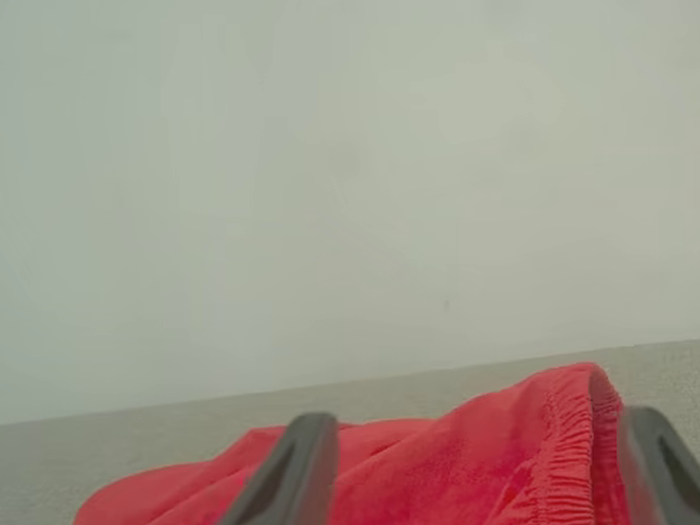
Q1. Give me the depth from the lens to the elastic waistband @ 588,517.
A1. 19.4 cm.

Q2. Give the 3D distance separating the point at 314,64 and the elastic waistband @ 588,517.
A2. 49.5 cm.

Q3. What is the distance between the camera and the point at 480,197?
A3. 60.6 cm.

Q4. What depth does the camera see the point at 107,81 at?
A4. 67.8 cm.

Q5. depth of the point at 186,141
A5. 67.0 cm.

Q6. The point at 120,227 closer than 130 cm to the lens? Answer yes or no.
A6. Yes.

